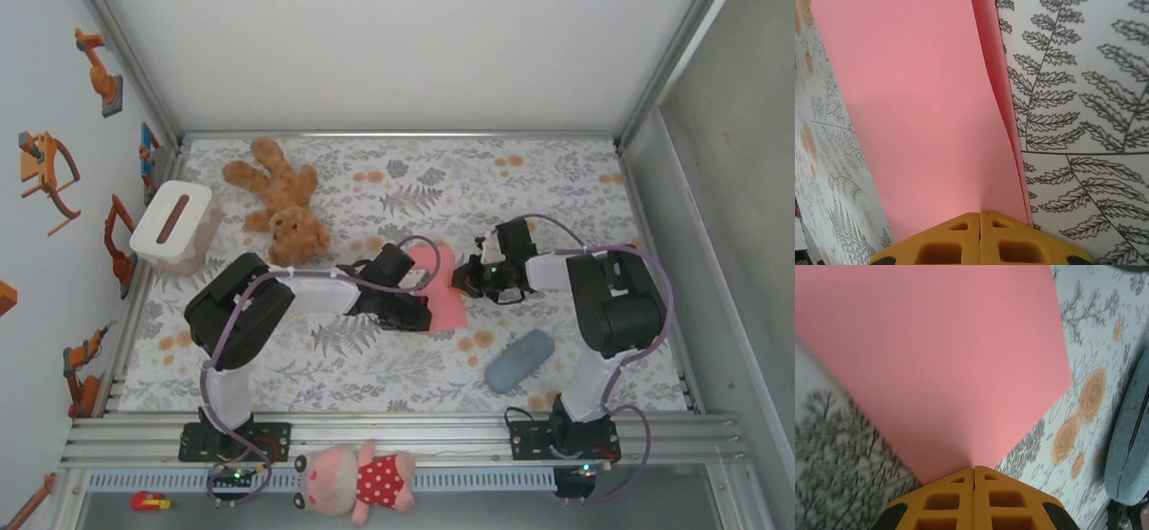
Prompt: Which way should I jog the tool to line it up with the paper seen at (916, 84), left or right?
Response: left

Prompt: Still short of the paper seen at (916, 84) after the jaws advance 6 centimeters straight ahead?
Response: no

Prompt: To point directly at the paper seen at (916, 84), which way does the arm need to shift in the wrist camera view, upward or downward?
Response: up

